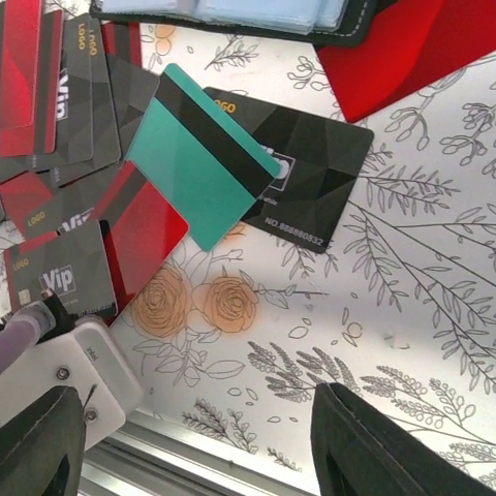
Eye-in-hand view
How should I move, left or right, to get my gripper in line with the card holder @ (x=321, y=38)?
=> right
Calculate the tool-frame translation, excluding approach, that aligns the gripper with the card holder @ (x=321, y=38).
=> right: 4.7 centimetres, up: 7.3 centimetres
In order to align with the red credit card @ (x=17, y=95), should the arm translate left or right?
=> left
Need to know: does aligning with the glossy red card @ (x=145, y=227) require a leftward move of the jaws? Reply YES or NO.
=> YES
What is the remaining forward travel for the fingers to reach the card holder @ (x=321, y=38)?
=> approximately 13.3 centimetres
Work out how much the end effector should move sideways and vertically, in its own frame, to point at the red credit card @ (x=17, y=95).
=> left: 12.2 centimetres, up: 4.1 centimetres
